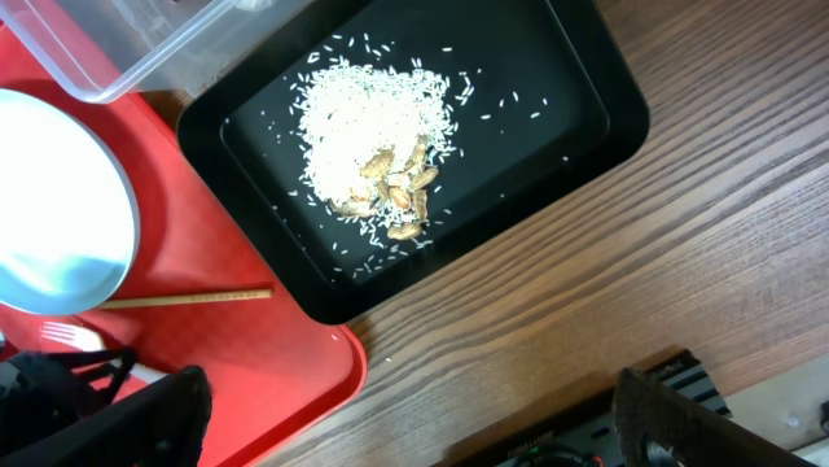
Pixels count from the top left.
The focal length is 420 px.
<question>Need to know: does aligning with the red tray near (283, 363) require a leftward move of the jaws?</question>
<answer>Yes</answer>
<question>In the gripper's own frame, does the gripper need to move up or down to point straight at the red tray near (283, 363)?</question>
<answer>In the gripper's own frame, pointing straight at the red tray near (283, 363) requires the gripper to move down.</answer>
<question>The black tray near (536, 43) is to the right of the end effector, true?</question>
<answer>Yes</answer>
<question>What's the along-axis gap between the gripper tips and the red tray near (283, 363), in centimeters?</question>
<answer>Still 22.1 cm.</answer>
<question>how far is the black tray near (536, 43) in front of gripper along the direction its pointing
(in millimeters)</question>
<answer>Roughly 239 mm.</answer>
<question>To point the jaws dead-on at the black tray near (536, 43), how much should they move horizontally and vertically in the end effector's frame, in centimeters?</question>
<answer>It's 8.4 cm to the right and 7.0 cm up in the gripper's frame.</answer>
